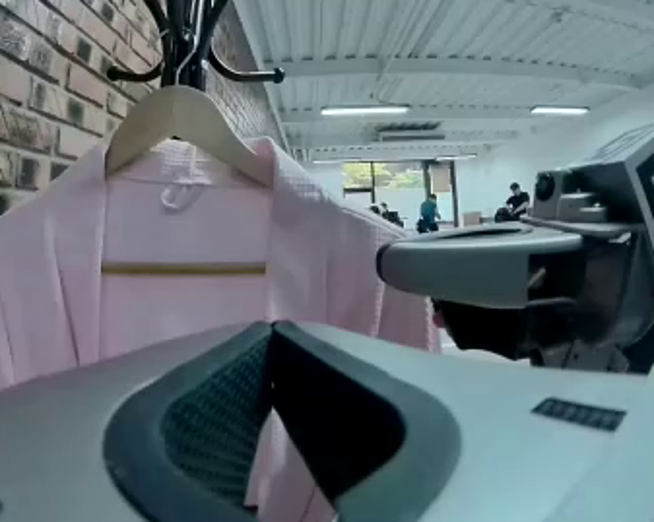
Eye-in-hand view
For pixel <373, 72> versus pixel <237, 356>, closer to the camera is pixel <237, 356>.
In camera coordinates, pixel <455, 63> has a depth of 2.86 m.
The distance from the camera to pixel <239, 39> is 1.50 m.
Seen from the camera, pixel <453, 8> lies at a depth of 2.00 m.
Taking depth into account, pixel <239, 39> and pixel <373, 72> are 1.90 m apart.
